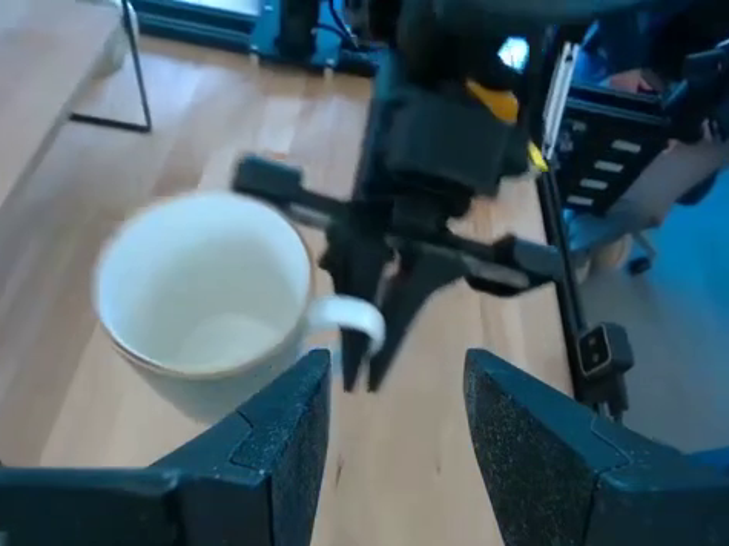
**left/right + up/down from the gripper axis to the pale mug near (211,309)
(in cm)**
8.1 left, 4.4 down

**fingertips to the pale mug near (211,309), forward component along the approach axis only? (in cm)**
13.5

